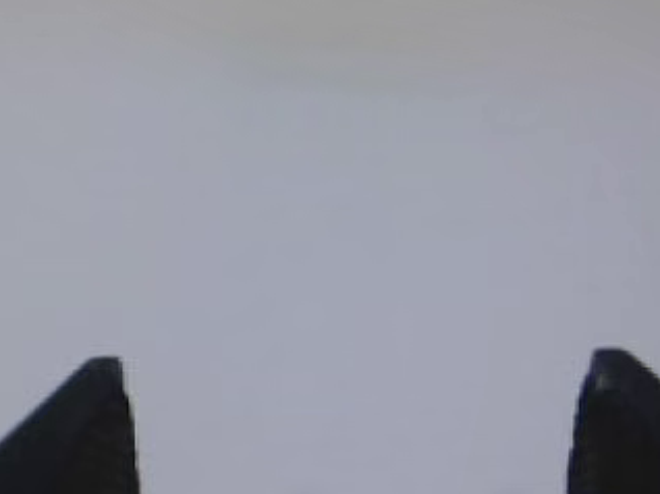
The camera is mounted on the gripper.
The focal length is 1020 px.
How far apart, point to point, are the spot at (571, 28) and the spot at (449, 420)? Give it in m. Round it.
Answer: About 0.20 meters.
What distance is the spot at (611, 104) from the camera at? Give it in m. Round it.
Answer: Approximately 0.43 meters.
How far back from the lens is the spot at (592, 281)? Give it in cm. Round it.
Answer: About 38 centimeters from the camera.
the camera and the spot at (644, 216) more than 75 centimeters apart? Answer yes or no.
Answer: No.
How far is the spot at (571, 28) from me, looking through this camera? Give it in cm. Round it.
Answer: It's about 46 centimeters away.
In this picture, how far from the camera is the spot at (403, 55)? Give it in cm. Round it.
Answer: It's about 45 centimeters away.
